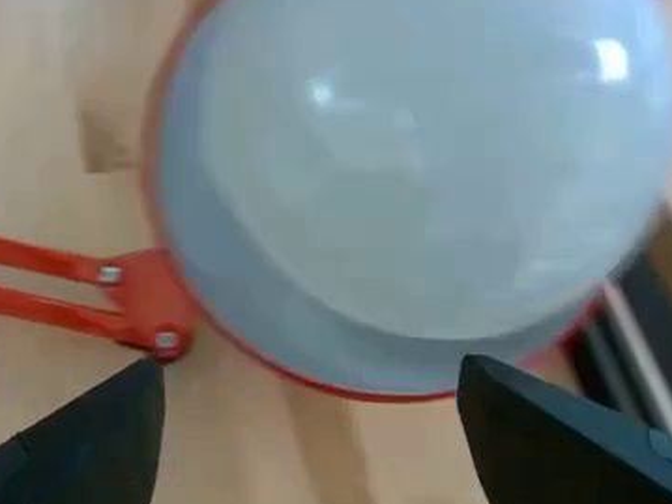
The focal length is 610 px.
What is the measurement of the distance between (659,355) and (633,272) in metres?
0.04

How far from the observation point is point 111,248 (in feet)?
0.86

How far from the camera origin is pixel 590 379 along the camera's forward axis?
0.910ft

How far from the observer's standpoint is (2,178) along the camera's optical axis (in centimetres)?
26.7

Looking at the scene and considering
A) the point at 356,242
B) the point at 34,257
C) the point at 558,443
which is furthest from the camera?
the point at 34,257

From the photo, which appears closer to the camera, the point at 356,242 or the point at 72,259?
the point at 356,242

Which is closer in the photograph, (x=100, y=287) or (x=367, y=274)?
(x=367, y=274)

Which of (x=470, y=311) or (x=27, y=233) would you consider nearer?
(x=470, y=311)

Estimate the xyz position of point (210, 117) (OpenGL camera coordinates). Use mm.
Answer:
(-26, 28, -127)

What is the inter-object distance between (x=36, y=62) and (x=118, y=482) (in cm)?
28.7

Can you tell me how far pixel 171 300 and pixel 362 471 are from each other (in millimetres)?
102

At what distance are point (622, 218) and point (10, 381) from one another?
8.56 inches

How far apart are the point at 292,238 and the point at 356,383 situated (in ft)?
0.12

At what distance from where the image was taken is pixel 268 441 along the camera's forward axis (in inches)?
9.38

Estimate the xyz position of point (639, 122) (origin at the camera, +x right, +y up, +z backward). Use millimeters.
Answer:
(59, 25, -127)

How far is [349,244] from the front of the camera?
4.85 inches

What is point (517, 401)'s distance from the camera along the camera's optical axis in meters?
0.09

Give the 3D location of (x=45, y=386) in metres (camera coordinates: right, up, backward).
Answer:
(-0.115, -0.053, -0.229)

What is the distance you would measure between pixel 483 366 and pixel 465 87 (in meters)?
0.06

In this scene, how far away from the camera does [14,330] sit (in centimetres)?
23.6

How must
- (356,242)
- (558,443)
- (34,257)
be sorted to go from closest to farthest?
(558,443)
(356,242)
(34,257)

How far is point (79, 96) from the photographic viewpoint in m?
0.30

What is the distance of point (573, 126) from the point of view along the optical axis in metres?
0.12
